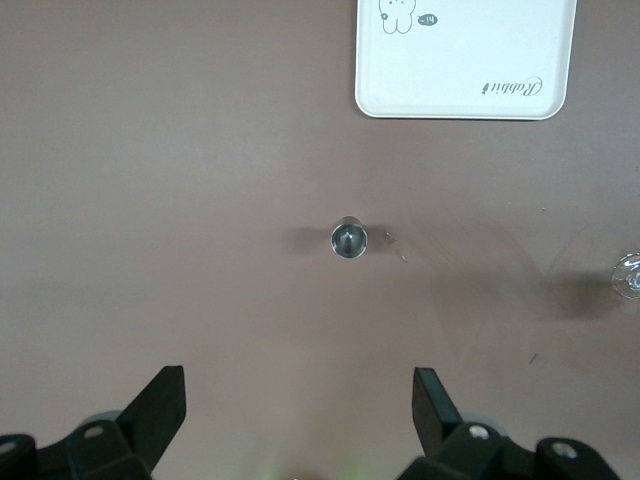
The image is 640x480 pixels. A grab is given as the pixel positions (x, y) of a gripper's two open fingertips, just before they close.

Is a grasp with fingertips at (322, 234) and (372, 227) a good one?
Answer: Yes

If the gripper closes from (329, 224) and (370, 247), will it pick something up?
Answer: Yes

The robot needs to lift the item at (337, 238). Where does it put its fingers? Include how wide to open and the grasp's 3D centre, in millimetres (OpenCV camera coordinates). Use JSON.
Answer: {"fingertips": [[325, 241], [372, 234]], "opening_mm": 70, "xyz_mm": [38, -9, 576]}

